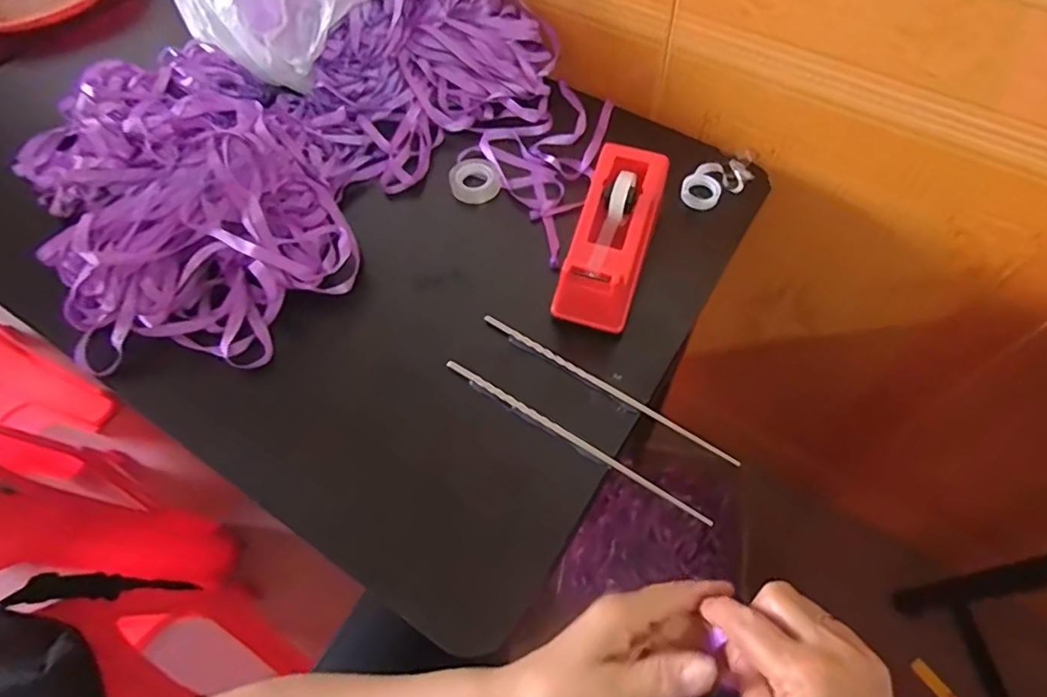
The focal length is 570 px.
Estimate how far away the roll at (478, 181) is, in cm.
55.5
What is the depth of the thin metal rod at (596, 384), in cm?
44.3
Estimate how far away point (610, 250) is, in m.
0.443
